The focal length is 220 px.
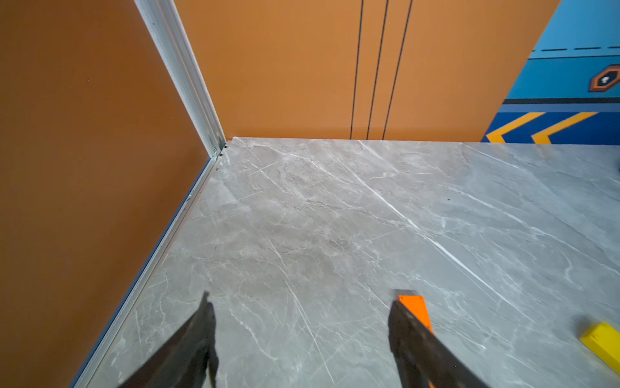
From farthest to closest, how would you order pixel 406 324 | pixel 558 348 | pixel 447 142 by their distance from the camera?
1. pixel 447 142
2. pixel 558 348
3. pixel 406 324

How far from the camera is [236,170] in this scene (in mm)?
460

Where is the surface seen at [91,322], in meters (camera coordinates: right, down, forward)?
(-0.297, 0.173, 0.305)

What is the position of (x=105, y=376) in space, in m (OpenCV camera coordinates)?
(-0.227, 0.200, 0.249)

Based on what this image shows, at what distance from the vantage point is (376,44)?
0.37 m

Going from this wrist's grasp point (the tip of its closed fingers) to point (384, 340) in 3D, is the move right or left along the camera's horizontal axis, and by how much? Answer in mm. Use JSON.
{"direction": "right", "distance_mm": 93}

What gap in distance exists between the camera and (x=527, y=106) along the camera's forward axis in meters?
0.41

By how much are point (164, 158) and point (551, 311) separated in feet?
2.00

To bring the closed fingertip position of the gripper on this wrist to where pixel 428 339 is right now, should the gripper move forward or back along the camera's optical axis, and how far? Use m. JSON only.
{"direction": "back", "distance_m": 0.023}

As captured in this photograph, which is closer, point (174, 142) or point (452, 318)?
point (452, 318)

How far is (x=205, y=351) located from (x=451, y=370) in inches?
3.25

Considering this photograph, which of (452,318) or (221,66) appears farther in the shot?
(221,66)

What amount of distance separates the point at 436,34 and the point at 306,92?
237 mm

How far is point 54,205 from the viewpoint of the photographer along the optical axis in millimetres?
260

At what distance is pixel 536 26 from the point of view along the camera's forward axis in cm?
32.9

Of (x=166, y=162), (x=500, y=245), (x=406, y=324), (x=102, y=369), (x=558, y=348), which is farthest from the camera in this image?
(x=166, y=162)

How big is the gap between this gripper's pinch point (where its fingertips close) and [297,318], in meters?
0.20

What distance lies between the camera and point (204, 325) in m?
0.08

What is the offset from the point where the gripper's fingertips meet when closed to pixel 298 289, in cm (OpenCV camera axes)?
(-0.6, 7.4, 19.9)

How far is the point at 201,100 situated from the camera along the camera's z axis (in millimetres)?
479

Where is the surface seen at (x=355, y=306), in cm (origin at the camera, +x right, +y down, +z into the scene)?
(6.6, 13.7, 27.5)

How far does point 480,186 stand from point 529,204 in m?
0.07

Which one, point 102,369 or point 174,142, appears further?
point 174,142

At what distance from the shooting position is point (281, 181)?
0.43m

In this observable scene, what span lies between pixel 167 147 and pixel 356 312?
1.400 feet

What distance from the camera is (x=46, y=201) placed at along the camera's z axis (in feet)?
0.83

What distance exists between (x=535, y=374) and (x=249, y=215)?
1.285 feet
